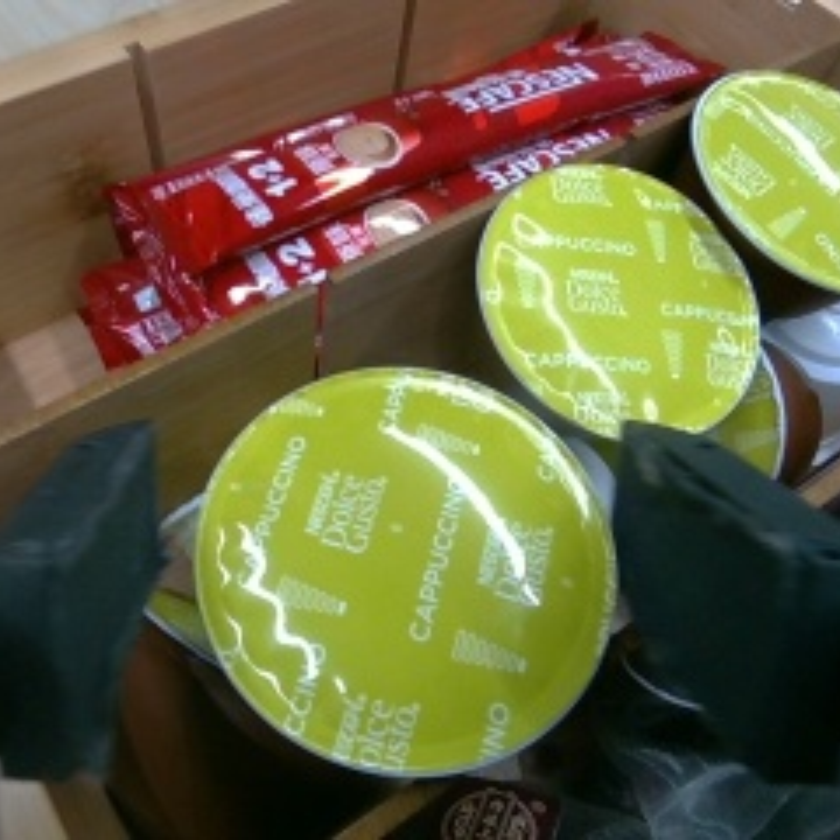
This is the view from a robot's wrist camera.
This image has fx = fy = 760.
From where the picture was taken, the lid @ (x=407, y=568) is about 93 mm away.
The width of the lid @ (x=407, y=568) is 50 mm.
